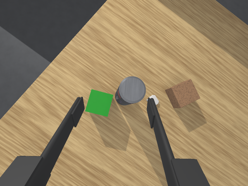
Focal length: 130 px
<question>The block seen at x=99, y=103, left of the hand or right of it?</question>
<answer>The block seen at x=99, y=103? left.</answer>
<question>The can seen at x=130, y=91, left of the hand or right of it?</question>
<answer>The can seen at x=130, y=91? right.</answer>
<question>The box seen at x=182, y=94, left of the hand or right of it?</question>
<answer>The box seen at x=182, y=94? right.</answer>
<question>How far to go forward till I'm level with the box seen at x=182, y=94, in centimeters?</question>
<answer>19.4 centimeters from the fingertips.</answer>
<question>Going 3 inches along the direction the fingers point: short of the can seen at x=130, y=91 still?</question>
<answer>yes</answer>
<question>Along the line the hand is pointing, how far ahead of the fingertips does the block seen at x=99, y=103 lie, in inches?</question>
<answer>Close to 5.6 inches.</answer>
